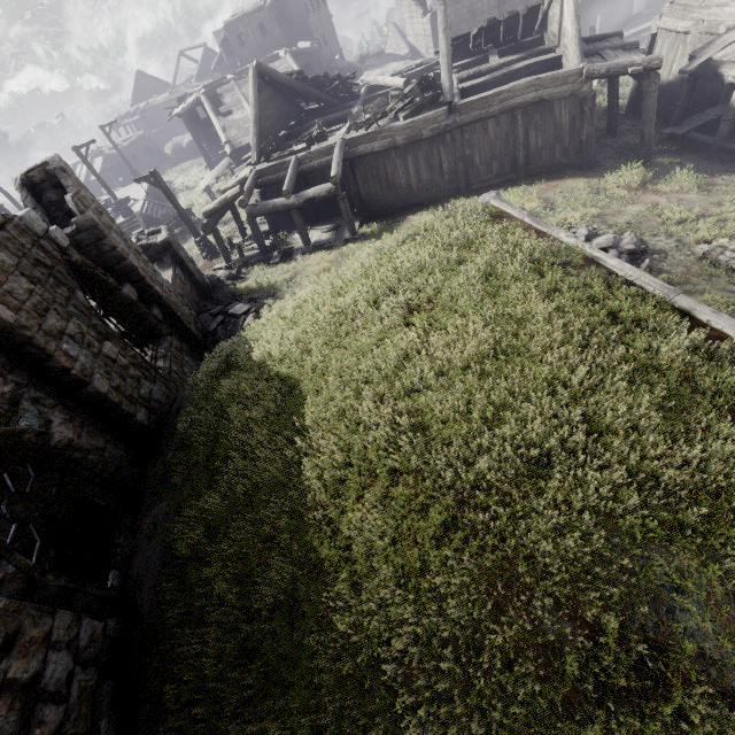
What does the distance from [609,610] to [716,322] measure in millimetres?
3427

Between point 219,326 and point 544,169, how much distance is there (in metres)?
14.5

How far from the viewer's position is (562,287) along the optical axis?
14.7 feet

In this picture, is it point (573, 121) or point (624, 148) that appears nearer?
point (573, 121)

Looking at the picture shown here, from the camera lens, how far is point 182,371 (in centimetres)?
1035

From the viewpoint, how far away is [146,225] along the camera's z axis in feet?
86.8

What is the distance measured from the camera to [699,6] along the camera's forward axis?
51.5 ft

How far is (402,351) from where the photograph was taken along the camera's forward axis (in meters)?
4.41

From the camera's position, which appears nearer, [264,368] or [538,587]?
[538,587]

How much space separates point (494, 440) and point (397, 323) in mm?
2031

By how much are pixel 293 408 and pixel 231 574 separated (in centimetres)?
188

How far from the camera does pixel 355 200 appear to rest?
1747 cm

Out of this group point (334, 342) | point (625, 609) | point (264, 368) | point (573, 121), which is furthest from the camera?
point (573, 121)

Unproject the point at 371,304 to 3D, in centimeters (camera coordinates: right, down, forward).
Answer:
(6, -90, 531)

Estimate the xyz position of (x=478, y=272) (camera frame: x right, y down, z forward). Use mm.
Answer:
(1543, -1319, 5117)

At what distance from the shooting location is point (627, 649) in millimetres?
2375

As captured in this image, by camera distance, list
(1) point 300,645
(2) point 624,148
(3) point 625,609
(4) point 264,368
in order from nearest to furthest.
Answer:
1. (3) point 625,609
2. (1) point 300,645
3. (4) point 264,368
4. (2) point 624,148

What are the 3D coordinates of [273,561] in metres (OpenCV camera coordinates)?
(-0.87, 1.81, 3.43)

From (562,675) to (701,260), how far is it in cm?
1140

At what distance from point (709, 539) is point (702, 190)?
52.2 ft

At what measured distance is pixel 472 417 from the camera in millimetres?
3580

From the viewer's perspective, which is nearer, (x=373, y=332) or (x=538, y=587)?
(x=538, y=587)

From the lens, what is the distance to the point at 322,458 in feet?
12.5
